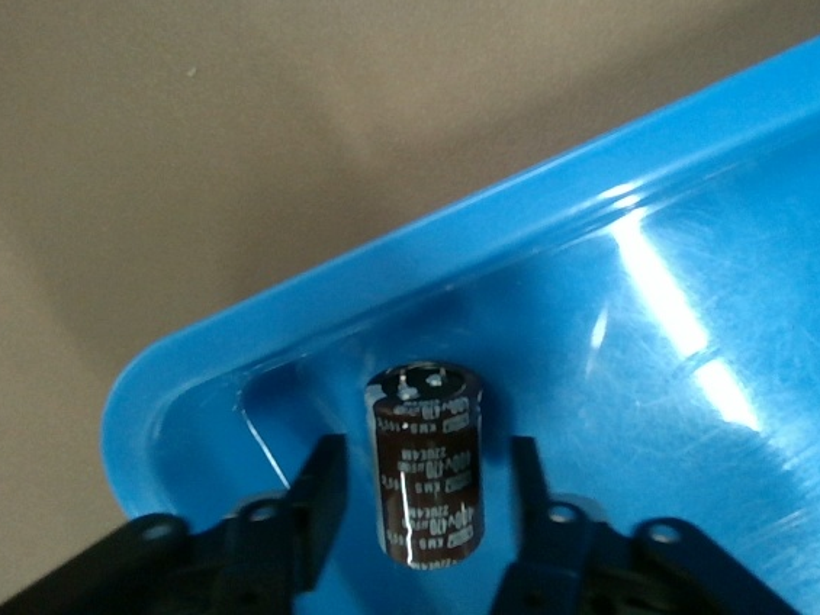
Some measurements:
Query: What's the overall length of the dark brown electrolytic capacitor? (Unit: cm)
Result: 5.2 centimeters.
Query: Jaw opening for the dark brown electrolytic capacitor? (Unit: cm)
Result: 2.6 centimeters.
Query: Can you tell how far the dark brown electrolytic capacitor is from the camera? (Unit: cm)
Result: 13.5 centimeters.
